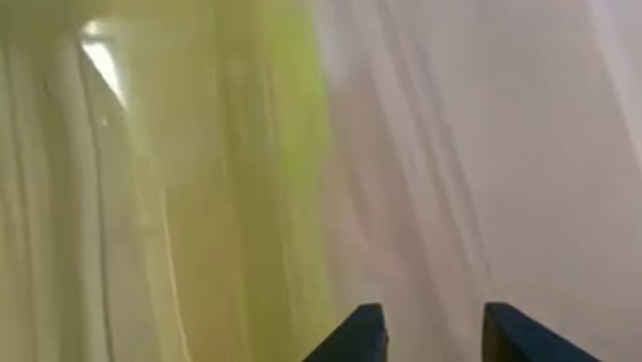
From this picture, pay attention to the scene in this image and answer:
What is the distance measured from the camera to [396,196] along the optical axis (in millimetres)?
160

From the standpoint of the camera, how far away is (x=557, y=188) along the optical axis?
155 millimetres

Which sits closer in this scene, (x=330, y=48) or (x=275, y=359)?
(x=275, y=359)

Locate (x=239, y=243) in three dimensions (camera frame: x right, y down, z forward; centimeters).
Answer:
(-2.1, 1.7, 16.2)

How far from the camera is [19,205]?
0.567 feet

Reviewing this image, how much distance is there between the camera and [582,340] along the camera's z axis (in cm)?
14.4

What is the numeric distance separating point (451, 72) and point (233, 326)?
0.089 m

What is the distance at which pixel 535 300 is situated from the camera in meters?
0.148

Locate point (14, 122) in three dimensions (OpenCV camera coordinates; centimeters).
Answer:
(-8.5, -1.6, 18.0)

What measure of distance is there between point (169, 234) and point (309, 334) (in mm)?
46

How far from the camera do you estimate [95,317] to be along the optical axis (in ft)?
0.531

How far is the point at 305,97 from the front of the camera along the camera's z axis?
0.171 meters

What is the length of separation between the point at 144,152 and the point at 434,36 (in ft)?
0.282

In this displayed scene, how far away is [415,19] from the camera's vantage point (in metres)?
0.173

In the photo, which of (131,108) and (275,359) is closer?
(275,359)

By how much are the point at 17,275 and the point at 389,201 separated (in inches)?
3.93

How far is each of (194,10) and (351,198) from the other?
7.2 centimetres

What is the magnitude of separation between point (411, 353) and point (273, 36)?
95mm

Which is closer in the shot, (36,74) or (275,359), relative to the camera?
(275,359)

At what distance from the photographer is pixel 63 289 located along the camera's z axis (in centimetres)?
16.5

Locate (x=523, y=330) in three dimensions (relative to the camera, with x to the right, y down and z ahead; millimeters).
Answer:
(30, 22, 88)
